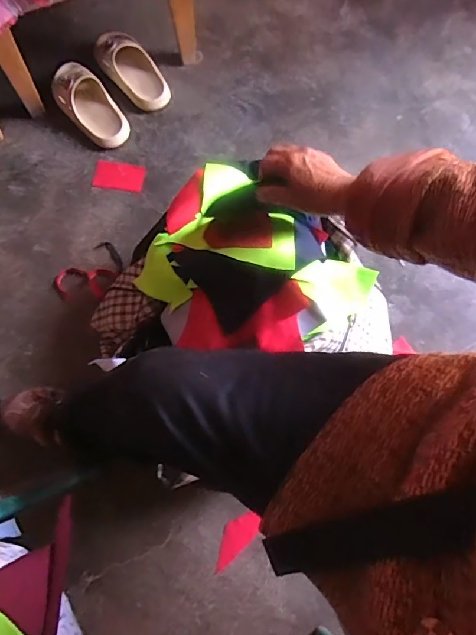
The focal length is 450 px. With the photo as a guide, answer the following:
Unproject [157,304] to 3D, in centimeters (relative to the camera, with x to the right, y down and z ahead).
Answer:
(-11.8, -1.9, 66.1)

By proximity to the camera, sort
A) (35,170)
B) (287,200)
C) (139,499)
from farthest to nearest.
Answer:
(35,170)
(139,499)
(287,200)

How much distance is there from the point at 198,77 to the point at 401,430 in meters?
0.905

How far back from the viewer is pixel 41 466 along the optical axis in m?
0.763

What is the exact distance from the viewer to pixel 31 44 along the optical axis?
107.1cm

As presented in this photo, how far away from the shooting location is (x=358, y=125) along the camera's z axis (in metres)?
0.937

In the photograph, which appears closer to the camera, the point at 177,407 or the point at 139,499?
the point at 177,407

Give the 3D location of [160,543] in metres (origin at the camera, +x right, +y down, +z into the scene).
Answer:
(-0.123, 0.359, 0.719)

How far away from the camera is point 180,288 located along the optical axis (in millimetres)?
628

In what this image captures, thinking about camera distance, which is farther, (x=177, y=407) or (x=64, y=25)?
(x=64, y=25)

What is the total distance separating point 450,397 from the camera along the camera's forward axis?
1.197 feet

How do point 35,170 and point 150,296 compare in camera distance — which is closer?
point 150,296

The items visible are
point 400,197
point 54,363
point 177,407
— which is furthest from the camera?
point 54,363

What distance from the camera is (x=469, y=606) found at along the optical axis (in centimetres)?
21.5

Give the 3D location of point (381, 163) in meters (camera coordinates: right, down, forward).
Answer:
(0.144, -0.155, 0.453)

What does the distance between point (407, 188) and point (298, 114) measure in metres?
0.613

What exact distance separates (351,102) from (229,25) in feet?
1.129

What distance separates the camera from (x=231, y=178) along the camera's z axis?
0.676 metres

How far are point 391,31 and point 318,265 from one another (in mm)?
737

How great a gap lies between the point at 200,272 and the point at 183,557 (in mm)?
450

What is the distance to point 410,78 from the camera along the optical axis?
962 mm

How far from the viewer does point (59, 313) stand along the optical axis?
839 mm

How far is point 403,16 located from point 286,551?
114.0cm
